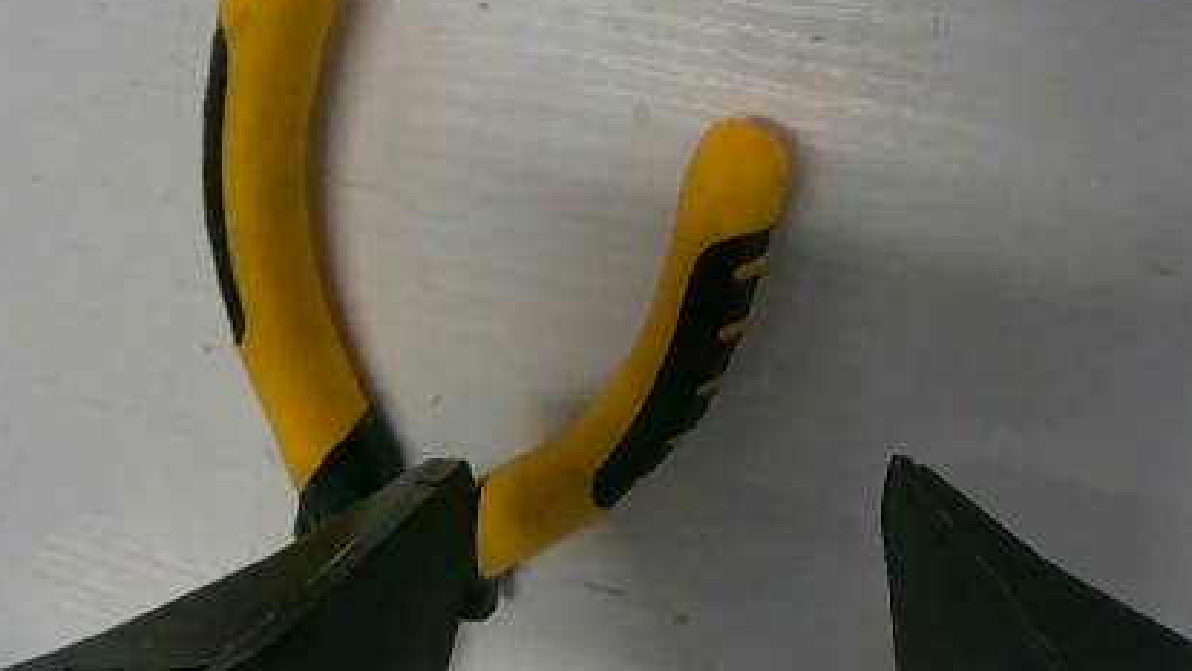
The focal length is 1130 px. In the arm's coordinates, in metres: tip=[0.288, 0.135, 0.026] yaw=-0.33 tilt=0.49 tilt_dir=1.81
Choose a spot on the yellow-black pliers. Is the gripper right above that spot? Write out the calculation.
Yellow-black pliers: at (560, 485)
Spot straight below the gripper: (708, 434)
Offset right in the image ≈ -0.018 m
Offset up in the image ≈ -0.003 m
Image right, in the arm's axes = (cos(yaw), sin(yaw)) = (cos(-0.33), sin(-0.33)) = (0.946, -0.324)
Image up, in the arm's axes = (-sin(yaw), cos(yaw)) = (0.324, 0.946)
Move = offset right · image right + offset up · image up = -0.018 · (0.946, -0.324) + (-0.003) · (0.324, 0.946) = (-0.018, 0.003) m
New position = tip + move = (0.288, 0.135) + (-0.018, 0.003) = (0.270, 0.138) m
Length of the move = √((-0.018)² + 0.003²) = 0.018 m
Lined up (within 0.02 m)? 0.018 < 0.02, so yes
